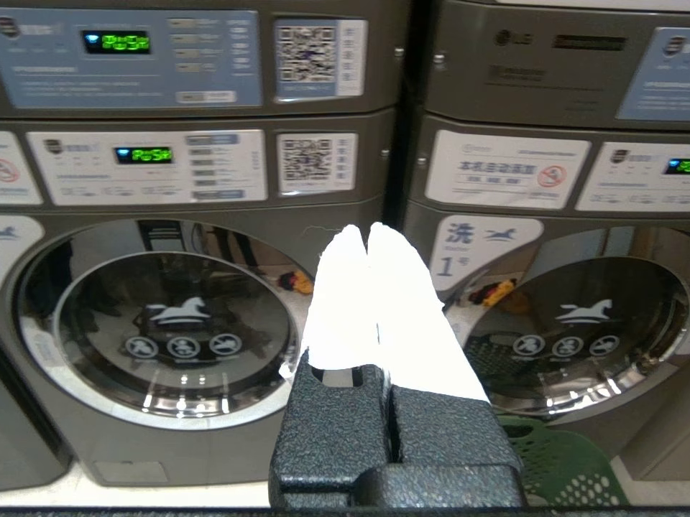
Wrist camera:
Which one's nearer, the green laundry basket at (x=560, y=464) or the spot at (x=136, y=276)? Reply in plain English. From the camera's viewpoint, the closer of the green laundry basket at (x=560, y=464) and the spot at (x=136, y=276) is the spot at (x=136, y=276).
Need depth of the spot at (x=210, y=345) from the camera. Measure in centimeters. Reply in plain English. Looking through the camera, the spot at (x=210, y=345) is about 83.4 centimeters away.
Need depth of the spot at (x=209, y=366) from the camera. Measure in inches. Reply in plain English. The spot at (x=209, y=366) has a depth from the camera of 34.1 inches.
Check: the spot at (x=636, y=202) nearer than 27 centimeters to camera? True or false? false
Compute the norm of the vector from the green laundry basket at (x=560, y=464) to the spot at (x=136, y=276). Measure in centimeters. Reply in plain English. The straight-line distance between the green laundry basket at (x=560, y=464) and the spot at (x=136, y=276) is 98.9 centimeters.
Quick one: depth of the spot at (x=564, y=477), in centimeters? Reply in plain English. The depth of the spot at (x=564, y=477) is 107.7 centimeters.
